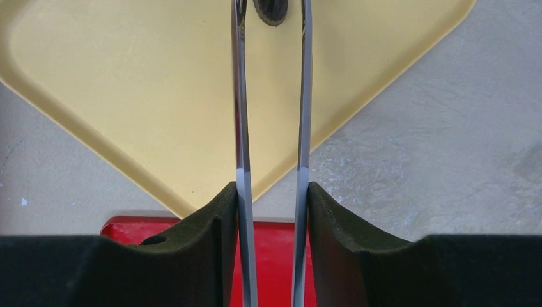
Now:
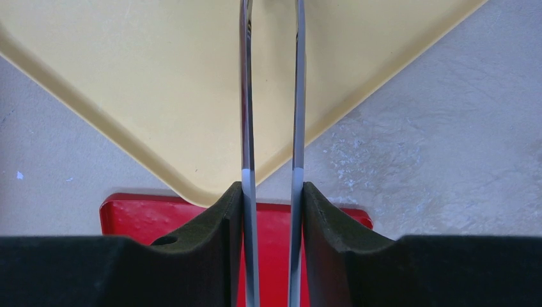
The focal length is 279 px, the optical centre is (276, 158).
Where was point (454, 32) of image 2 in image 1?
[424, 59]
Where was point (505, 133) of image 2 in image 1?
[480, 147]
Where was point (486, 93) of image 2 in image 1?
[458, 112]
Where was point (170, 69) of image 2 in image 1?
[168, 99]
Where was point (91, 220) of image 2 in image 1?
hidden
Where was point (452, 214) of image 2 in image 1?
[438, 226]
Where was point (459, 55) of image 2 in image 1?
[431, 79]
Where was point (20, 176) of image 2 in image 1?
[24, 203]
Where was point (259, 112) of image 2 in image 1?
[251, 135]
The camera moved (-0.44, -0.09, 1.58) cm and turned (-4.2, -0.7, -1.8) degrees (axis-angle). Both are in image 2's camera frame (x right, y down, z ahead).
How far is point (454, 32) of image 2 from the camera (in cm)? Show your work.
Same point in image 1: (424, 59)
Lens distortion: small
With the camera's turn undone = (424, 59) rotated by (4.2, 0.7, 1.8) degrees = (436, 40)
Disparity in x = 436 - 454 = -18 px
Pixels from centre = 436 - 276 = 160 px
Depth = (focal length * move right - pixels from centre * move ahead) / disparity = (279 * (-0.44) - 160 * 1.58) / (-18) = (-122.76 - 252.8) / (-18) = -375.56 / (-18) = 20.9 cm
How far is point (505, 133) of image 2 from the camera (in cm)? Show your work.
Same point in image 1: (480, 147)
Lens distortion: small
With the camera's turn undone = (480, 147) rotated by (4.2, 0.7, 1.8) degrees = (487, 133)
Disparity in x = 487 - 505 = -18 px
Pixels from centre = 487 - 276 = 211 px
Depth = (focal length * move right - pixels from centre * move ahead) / disparity = (279 * (-0.44) - 211 * 1.58) / (-18) = (-122.76 - 333.38) / (-18) = -456.14 / (-18) = 25.3 cm
